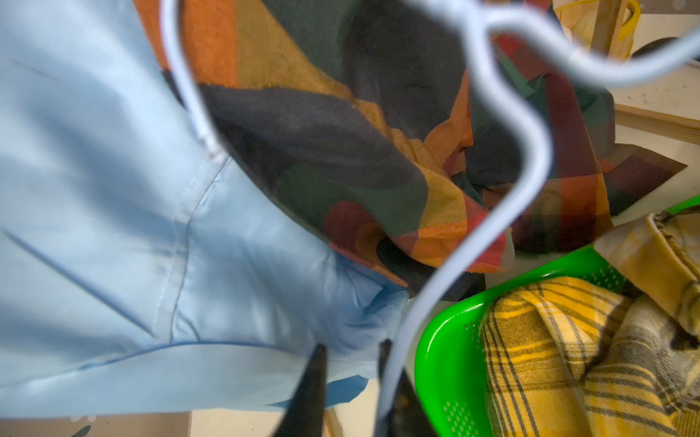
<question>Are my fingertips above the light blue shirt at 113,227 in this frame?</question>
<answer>no</answer>
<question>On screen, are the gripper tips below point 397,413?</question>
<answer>no</answer>
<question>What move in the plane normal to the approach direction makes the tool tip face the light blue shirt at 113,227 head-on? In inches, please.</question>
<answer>left: 3.3, up: 1.7</answer>
